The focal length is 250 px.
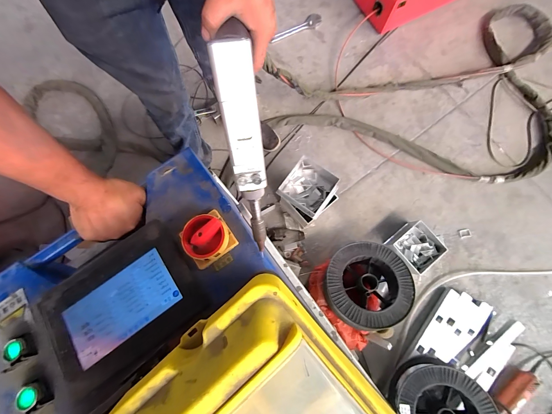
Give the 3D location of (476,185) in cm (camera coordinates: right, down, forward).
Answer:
(89.3, -9.8, 109.6)

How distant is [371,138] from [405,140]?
152 mm

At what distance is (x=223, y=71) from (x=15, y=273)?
45.2 cm

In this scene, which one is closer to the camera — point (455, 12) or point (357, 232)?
point (357, 232)

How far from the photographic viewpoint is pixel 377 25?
122.0 centimetres

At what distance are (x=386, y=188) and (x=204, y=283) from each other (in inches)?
39.48

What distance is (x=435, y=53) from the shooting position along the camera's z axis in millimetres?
1324

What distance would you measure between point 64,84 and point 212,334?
4.918 ft

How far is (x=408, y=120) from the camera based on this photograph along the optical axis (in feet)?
3.77

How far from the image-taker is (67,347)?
331 mm

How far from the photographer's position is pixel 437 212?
1.07 m

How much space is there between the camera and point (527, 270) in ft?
3.35

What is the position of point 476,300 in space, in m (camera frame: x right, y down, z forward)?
(0.791, 0.370, 0.967)

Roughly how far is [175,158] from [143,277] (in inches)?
7.70

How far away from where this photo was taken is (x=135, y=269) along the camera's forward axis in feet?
1.18

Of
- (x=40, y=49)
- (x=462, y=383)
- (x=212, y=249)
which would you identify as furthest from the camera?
(x=40, y=49)

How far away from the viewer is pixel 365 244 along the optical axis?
3.093 feet

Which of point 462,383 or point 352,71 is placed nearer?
point 462,383

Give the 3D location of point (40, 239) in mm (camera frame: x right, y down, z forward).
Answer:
(-1063, 145, 1107)

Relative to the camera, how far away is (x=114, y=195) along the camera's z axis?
374mm

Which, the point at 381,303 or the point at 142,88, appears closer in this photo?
the point at 142,88

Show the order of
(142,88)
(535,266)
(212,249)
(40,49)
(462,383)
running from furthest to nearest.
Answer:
1. (40,49)
2. (535,266)
3. (462,383)
4. (142,88)
5. (212,249)

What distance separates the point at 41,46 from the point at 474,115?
222.1 centimetres
